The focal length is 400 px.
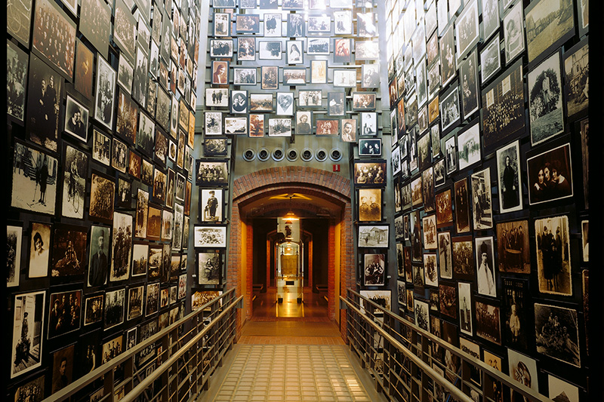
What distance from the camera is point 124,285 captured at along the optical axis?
13.3 ft

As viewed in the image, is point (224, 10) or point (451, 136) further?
point (224, 10)

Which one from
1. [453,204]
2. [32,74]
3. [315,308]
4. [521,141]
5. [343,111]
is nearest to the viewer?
[32,74]

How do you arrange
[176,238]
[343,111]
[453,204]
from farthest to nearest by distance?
[343,111] > [176,238] > [453,204]

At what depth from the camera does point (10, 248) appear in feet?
7.81

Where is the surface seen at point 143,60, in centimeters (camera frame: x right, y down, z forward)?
(-177, -156, 444)

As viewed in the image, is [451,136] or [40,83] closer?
[40,83]

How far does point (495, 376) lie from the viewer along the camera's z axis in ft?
6.95

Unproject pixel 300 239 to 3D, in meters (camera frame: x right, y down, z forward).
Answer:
(-0.08, 1.70, 17.61)

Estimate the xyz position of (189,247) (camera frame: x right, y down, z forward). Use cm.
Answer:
(-226, 94, 804)

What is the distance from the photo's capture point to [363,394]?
485cm

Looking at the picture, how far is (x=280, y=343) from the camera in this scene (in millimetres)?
7930

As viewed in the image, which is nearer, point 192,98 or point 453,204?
point 453,204

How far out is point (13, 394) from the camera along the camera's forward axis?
2.40 metres

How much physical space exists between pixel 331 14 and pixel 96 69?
5.85m

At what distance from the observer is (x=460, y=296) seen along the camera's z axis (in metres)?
4.37

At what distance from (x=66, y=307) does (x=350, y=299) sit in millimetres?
5764

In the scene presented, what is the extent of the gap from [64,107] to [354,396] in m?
4.26

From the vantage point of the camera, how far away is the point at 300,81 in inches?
315

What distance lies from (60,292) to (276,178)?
571 cm

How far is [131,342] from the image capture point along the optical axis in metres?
4.22

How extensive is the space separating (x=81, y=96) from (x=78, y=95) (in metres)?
0.05

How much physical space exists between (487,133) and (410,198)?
9.69 feet
